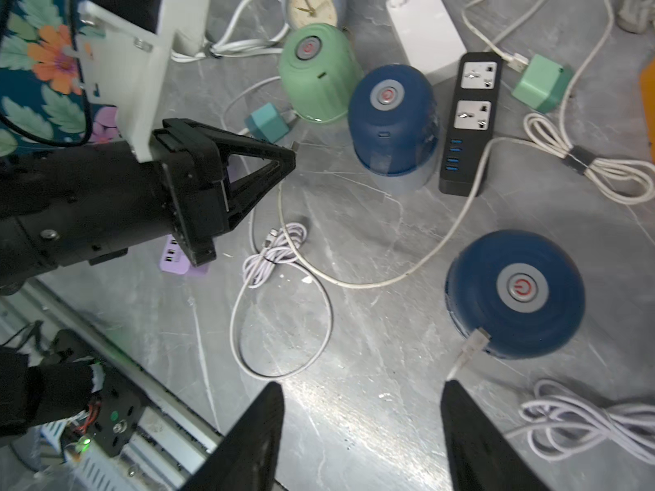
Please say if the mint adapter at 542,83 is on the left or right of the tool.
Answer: right
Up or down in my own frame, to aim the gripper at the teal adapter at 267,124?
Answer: up
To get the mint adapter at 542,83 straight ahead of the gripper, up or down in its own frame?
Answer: up
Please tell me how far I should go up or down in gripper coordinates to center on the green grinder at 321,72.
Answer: up by 10.3 cm
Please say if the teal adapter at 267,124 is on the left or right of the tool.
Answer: left
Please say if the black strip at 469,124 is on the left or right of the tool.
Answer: right
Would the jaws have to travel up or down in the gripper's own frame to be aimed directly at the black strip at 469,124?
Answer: up
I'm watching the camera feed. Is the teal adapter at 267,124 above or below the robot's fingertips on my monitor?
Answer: above
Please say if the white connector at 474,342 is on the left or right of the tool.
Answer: right
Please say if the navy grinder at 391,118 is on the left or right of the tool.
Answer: right
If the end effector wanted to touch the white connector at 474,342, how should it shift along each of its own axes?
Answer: right by 7.7 cm, down by 4.9 cm and forward by 7.0 cm
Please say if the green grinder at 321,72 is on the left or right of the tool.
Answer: left
